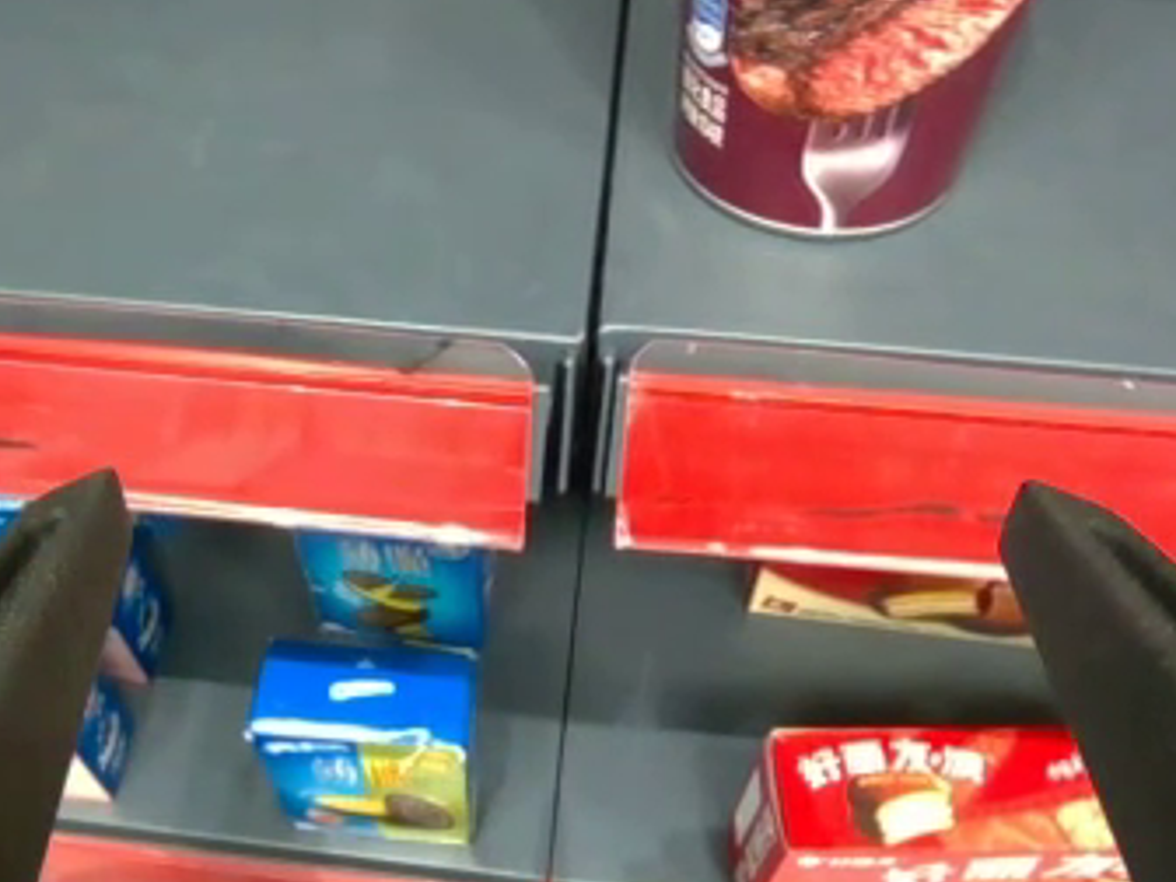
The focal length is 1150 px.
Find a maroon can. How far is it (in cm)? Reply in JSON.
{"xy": [852, 12], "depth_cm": 22.8}
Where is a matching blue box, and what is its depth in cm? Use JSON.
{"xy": [362, 712], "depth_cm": 51.5}
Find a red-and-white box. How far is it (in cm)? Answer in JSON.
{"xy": [904, 824], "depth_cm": 50.7}
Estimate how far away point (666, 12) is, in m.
0.317
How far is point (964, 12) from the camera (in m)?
0.231
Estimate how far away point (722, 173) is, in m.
0.269
